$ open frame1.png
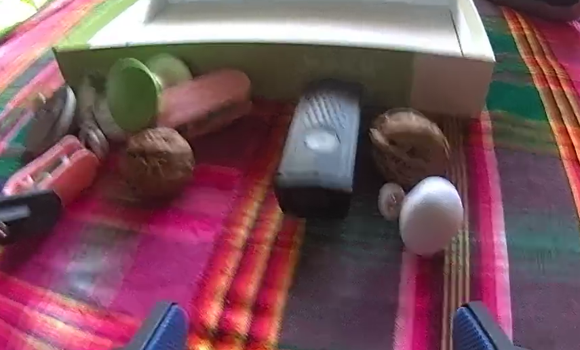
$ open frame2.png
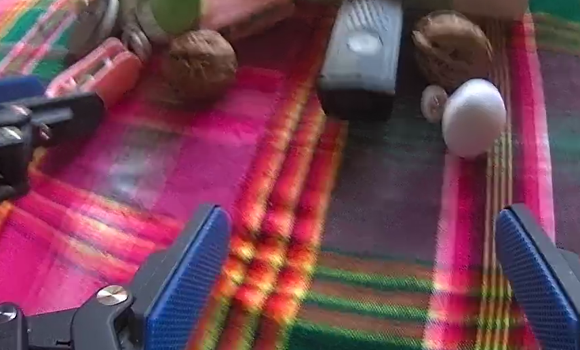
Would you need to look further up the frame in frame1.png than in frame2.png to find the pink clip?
No
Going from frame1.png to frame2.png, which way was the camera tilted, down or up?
Down
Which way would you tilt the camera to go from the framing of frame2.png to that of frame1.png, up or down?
Up
